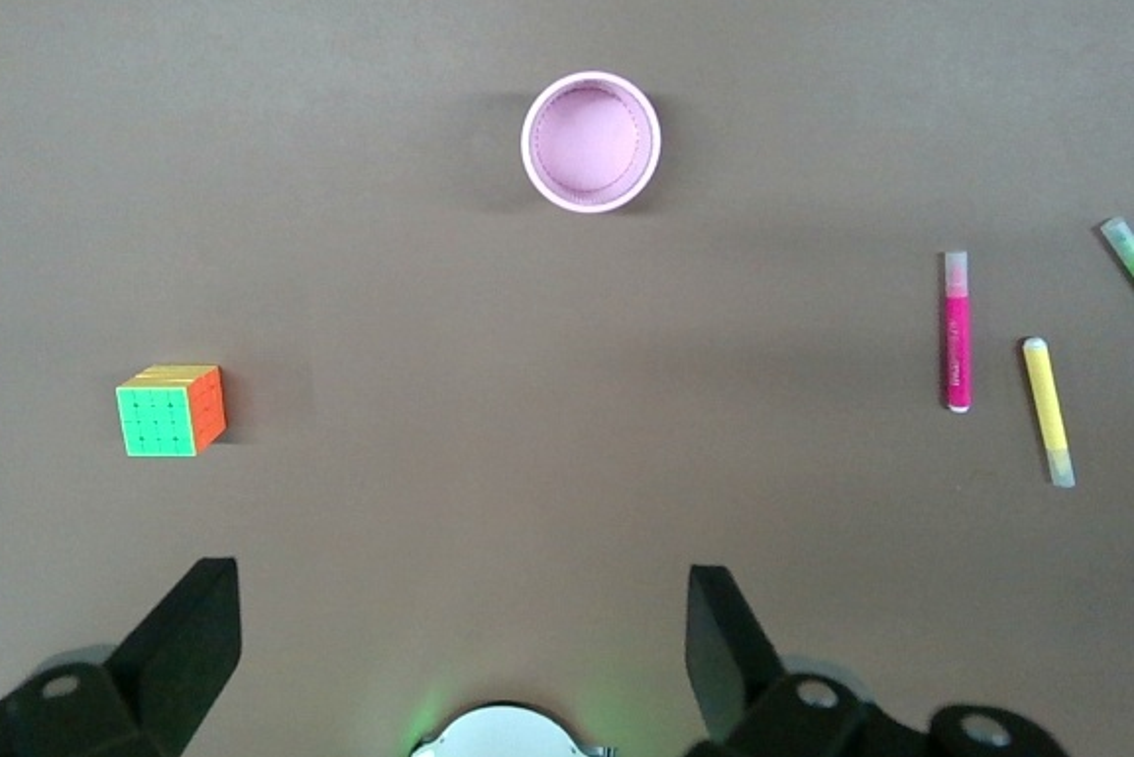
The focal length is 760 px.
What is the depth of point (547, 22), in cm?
56.8
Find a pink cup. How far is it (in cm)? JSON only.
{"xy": [590, 128], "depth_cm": 57.9}
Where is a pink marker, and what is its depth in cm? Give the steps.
Pixel: (958, 260)
Opposite edges: (958, 252), (958, 411)
Size in pixels = 411 - 252 = 159 px
True size ≈ 12.8 cm
Distance = focal length * true size / size in pixels = 760 * 12.8 / 159 = 61.2 cm
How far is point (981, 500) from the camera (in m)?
0.638
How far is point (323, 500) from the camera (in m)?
0.682
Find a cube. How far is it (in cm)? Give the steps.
Pixel: (171, 404)
Opposite edges: (167, 367), (175, 455)
Size in pixels = sqrt((175 - 167)^2 + (455 - 367)^2) = 88 px
True size ≈ 7.6 cm
Distance = focal length * true size / size in pixels = 760 * 7.6 / 88 = 65.6 cm
